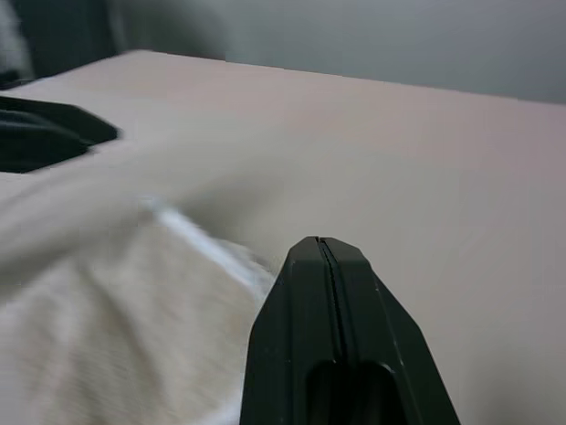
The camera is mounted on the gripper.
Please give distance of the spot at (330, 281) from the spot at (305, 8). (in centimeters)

90.2 centimetres

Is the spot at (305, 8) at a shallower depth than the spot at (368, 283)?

no

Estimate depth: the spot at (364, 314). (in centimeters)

6.4 centimetres

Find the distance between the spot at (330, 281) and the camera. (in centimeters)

7.1 centimetres

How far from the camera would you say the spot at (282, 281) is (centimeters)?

7.4 centimetres

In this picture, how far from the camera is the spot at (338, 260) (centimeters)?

7.6 centimetres

